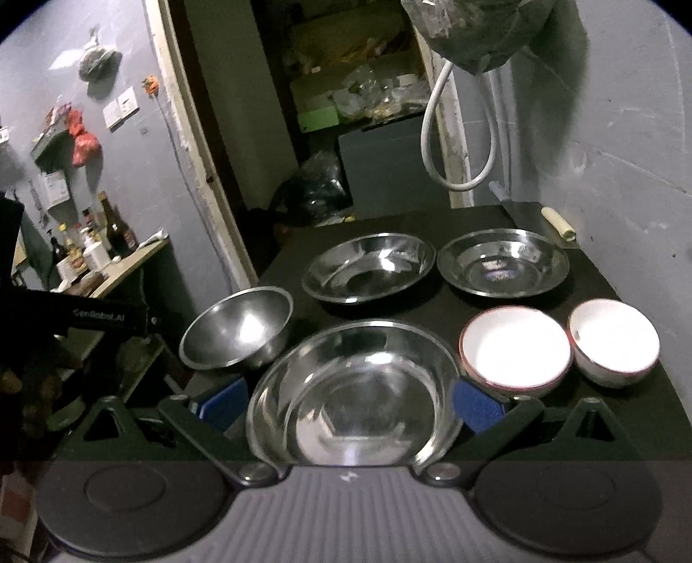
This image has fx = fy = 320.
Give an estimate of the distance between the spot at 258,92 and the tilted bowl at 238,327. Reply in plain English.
Close to 1.868 m.
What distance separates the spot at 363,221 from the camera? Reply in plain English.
Maybe 0.581 m.
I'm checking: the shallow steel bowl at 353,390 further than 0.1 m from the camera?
yep
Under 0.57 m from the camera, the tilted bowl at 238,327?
yep
